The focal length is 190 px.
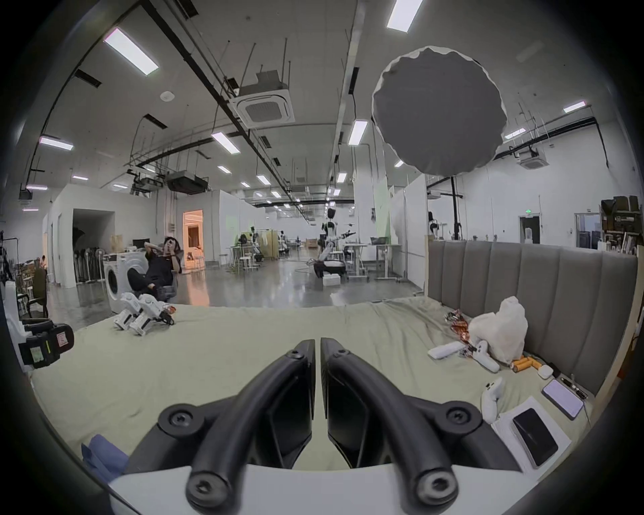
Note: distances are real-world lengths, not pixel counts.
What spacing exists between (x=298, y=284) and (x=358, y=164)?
4.54 m

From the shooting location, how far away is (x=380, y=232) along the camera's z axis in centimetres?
414.3

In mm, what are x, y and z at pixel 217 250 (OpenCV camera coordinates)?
(-3844, -270, 6306)

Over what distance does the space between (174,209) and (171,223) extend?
0.59 metres

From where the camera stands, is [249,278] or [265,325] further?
[249,278]

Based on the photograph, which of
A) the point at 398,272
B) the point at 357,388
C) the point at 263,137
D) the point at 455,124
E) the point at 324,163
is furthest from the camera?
the point at 324,163

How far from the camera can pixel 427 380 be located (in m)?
0.40

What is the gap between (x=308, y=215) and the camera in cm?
708.4

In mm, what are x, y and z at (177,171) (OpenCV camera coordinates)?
(-5458, -3284, 5370)

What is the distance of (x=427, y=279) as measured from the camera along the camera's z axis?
3.490ft

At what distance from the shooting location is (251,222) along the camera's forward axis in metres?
7.05

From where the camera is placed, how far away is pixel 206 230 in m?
6.27

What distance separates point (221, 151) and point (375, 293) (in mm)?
6730

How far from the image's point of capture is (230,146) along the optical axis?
13.268 ft

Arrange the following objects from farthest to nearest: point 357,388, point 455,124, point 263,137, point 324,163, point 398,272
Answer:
point 324,163, point 263,137, point 398,272, point 455,124, point 357,388

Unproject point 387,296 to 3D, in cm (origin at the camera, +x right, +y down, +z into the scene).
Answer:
(97.6, 57.7, 271.2)

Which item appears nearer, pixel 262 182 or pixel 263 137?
pixel 263 137

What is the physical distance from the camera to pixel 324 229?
4.27 meters

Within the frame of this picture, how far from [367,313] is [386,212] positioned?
3.35m

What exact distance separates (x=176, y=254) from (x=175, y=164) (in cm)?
608.3

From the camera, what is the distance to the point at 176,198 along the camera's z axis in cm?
600.4

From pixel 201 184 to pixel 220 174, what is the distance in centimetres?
99.1
